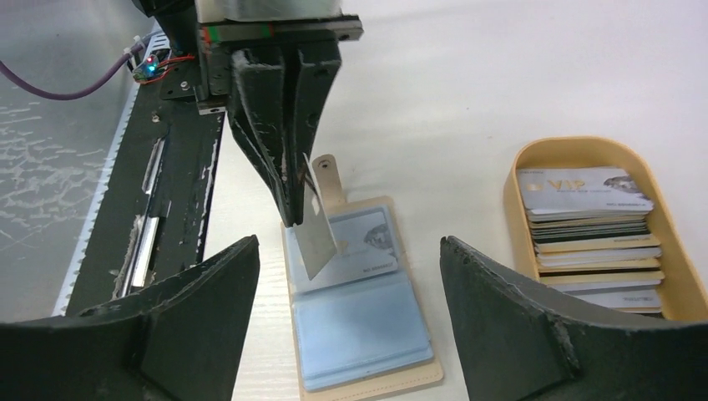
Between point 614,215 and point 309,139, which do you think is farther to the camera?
point 614,215

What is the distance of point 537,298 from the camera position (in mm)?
82

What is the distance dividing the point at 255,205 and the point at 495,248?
0.222 m

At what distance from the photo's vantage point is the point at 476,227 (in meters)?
0.311

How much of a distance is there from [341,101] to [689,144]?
33.3 cm

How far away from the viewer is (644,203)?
0.260 m

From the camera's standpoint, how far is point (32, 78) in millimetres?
492

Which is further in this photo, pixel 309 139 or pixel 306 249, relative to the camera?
pixel 306 249

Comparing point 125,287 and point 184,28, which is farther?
point 184,28

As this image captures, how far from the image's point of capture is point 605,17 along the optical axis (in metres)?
0.421

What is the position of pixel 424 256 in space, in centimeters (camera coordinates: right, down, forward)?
(6.1, 4.6, 30.3)

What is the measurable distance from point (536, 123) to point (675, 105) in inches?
5.21

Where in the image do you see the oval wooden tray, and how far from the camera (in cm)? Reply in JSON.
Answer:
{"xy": [511, 209], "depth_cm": 29.6}

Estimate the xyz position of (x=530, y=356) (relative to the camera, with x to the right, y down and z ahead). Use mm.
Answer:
(36, 32, 73)

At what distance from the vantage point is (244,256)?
12.6cm

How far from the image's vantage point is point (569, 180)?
28.9 cm

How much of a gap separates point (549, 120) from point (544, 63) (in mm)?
83

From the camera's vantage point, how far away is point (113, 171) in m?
0.386
